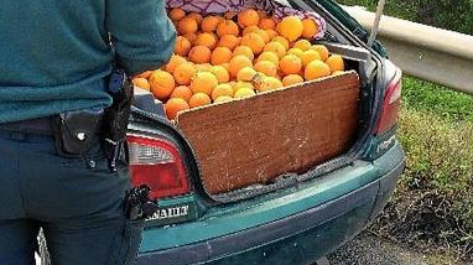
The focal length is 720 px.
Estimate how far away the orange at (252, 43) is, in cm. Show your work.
Edges: (243, 35), (262, 50)
Actual span ≈ 11.9 cm
Apparent span = √((262 - 243)² + (50 - 35)²) = 24 px
Depth = focal length · actual span / apparent span = 720 · 11.9 / 24 = 357.0 cm
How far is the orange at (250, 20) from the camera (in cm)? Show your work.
Edges: (237, 18), (260, 18)
Actual span ≈ 11.9 cm
Apparent span = 260 - 237 = 23 px
Depth = focal length · actual span / apparent span = 720 · 11.9 / 23 = 372.5 cm
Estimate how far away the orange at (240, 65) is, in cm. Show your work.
Edges: (229, 74), (251, 60)
Actual span ≈ 11.8 cm
Apparent span = √((251 - 229)² + (74 - 60)²) = 26 px
Depth = focal length · actual span / apparent span = 720 · 11.8 / 26 = 326.8 cm
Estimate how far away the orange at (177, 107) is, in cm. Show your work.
Edges: (166, 115), (186, 101)
Actual span ≈ 10.0 cm
Apparent span = √((186 - 166)² + (115 - 101)²) = 24 px
Depth = focal length · actual span / apparent span = 720 · 10.0 / 24 = 300.0 cm
